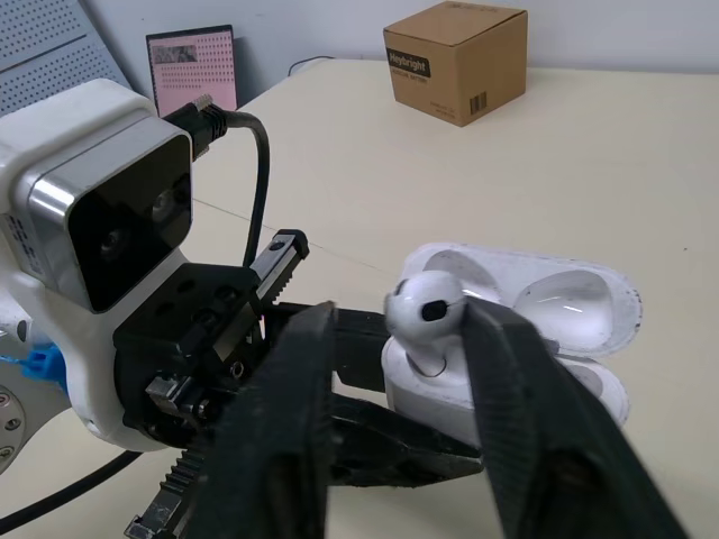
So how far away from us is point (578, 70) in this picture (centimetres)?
Maybe 52.4 centimetres.
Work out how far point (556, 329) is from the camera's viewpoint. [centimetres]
The depth is 10.6 centimetres.
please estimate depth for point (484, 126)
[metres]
It's roughly 0.483 metres from the lens.
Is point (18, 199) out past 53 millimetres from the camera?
yes
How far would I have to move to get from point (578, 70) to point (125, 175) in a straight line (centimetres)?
~57.0 centimetres
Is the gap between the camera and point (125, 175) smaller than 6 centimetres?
no
